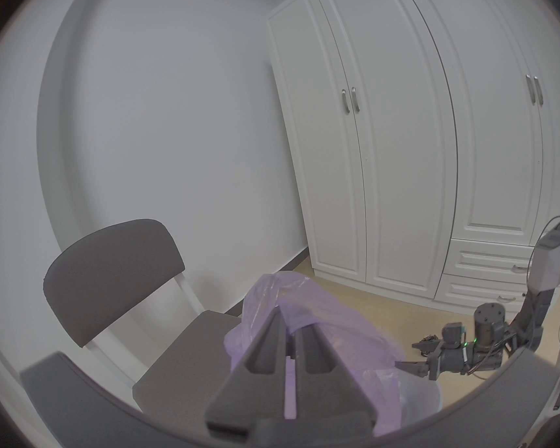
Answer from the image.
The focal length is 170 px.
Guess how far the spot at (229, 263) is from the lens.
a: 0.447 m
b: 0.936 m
b
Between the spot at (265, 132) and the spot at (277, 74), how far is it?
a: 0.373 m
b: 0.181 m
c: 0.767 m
a
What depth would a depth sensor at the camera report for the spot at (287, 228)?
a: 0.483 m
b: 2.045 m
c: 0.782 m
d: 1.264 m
d
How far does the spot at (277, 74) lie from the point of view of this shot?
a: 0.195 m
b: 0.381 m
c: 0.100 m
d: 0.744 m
d
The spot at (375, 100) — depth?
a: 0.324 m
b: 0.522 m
b
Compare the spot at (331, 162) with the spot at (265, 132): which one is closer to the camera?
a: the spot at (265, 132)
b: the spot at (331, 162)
b
